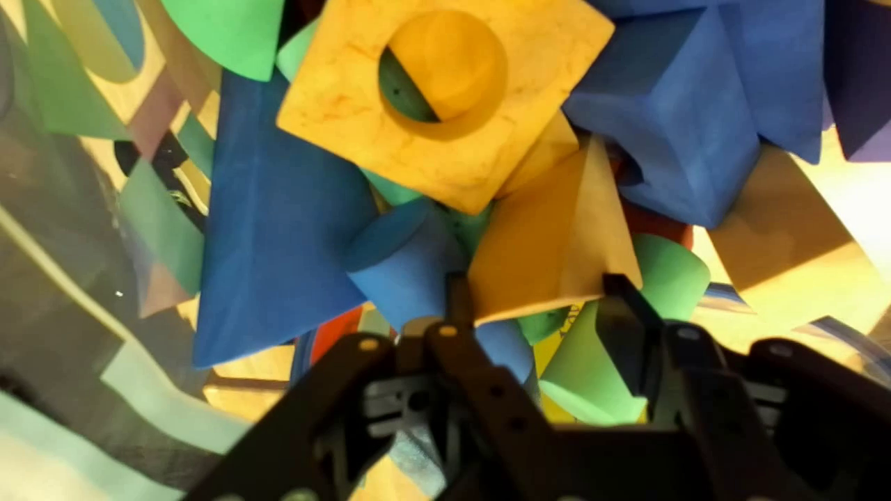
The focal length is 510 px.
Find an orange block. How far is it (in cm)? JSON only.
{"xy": [539, 236], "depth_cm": 16.5}
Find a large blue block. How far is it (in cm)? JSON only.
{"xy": [271, 229], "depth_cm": 17.2}
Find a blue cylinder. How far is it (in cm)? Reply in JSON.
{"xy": [418, 257], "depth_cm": 16.8}
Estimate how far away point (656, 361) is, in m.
0.127
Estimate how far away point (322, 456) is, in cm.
8.8
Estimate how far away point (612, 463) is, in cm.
8.6
